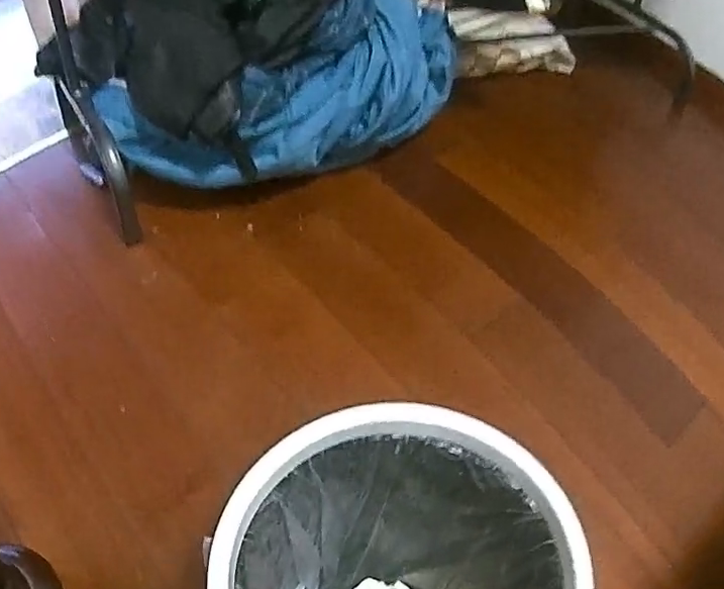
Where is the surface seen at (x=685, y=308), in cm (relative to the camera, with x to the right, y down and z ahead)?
(51.9, -0.9, 90.3)

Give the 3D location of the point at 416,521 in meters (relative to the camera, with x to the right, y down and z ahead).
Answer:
(0.049, 0.186, 0.491)

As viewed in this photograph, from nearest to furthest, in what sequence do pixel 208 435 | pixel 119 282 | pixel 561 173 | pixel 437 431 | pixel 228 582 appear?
pixel 228 582
pixel 437 431
pixel 208 435
pixel 119 282
pixel 561 173

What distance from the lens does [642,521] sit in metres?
0.665

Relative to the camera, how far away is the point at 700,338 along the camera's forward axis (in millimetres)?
867

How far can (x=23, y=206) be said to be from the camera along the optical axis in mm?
939

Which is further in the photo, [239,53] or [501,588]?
[239,53]

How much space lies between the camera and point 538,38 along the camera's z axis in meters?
1.295

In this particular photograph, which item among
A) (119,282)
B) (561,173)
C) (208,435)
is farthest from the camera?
(561,173)

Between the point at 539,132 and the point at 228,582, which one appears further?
the point at 539,132

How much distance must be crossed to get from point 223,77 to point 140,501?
0.539 m

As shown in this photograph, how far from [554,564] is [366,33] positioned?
77.3 centimetres

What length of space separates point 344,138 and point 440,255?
222 mm

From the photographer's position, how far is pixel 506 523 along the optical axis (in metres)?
0.426

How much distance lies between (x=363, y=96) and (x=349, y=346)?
376 millimetres

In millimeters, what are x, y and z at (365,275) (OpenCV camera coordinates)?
(5, -27, 867)

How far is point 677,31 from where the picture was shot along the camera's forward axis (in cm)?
144.7

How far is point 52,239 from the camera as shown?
0.885m

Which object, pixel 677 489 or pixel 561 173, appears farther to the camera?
pixel 561 173

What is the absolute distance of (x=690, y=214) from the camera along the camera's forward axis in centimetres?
107.0

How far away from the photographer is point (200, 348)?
2.515 ft

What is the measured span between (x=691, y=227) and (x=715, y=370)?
12.78 inches

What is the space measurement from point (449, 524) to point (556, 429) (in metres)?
0.313
